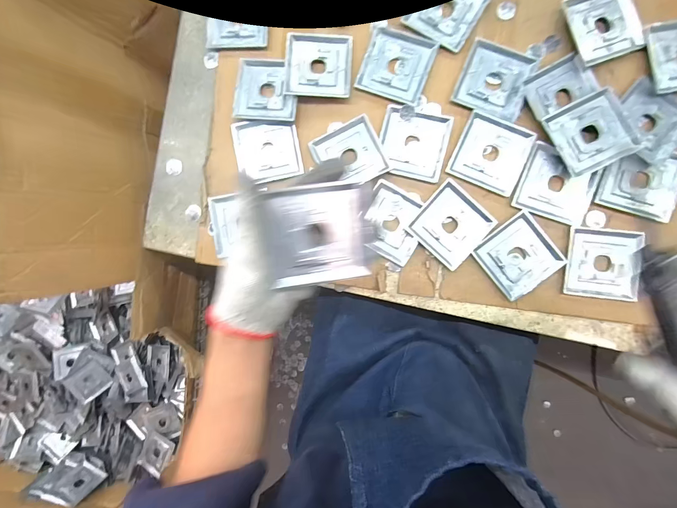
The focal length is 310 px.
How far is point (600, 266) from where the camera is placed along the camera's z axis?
405 millimetres

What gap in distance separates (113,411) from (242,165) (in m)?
0.83

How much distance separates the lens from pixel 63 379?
81.3 centimetres

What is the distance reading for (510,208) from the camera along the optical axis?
41.9cm

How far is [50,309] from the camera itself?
0.83m

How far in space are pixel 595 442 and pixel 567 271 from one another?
931mm

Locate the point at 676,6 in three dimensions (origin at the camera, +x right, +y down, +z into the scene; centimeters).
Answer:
(45.0, -33.0, 41.2)

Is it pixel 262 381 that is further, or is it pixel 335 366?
pixel 335 366

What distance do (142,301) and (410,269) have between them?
0.42 metres

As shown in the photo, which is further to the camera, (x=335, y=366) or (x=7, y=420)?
(x=7, y=420)

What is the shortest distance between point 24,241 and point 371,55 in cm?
52.7

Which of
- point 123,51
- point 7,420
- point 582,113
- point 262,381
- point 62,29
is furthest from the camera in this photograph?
point 7,420

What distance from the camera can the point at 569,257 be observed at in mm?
412

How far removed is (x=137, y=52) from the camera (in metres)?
0.57

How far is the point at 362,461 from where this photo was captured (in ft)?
0.87

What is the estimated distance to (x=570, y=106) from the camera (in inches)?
15.86

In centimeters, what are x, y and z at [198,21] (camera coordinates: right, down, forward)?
(-20.7, -34.4, 45.8)

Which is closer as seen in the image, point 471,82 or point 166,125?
point 471,82

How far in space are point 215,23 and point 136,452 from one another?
0.96 metres

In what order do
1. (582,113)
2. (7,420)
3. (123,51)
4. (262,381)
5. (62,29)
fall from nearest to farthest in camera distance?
1. (262,381)
2. (582,113)
3. (62,29)
4. (123,51)
5. (7,420)

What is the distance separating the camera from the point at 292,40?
437mm

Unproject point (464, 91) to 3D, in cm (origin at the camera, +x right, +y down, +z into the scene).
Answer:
(17.2, -22.2, 42.2)

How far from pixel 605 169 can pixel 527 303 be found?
0.20 m
